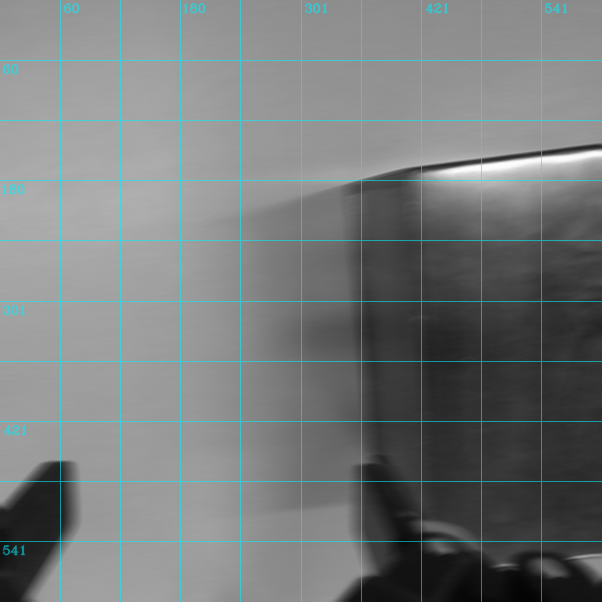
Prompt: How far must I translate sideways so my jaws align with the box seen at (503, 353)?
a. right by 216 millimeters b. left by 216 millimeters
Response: a

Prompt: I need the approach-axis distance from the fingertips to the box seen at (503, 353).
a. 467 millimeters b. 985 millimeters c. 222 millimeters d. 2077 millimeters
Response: c

